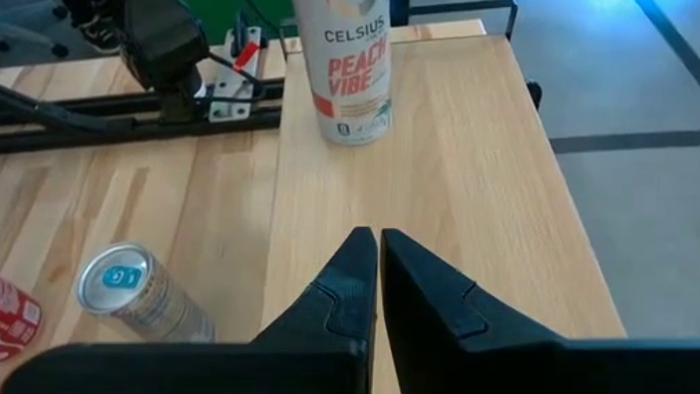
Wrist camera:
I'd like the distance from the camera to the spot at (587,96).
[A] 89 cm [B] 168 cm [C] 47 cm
B
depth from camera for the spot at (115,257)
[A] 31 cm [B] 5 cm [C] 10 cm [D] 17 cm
A
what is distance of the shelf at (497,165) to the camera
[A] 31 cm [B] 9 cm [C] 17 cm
A
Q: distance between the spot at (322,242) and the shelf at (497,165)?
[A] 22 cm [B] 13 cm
B
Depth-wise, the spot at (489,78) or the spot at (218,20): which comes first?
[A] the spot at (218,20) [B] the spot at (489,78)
B
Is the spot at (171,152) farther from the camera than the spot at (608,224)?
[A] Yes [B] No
B
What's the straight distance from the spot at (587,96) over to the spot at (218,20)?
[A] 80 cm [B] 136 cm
B
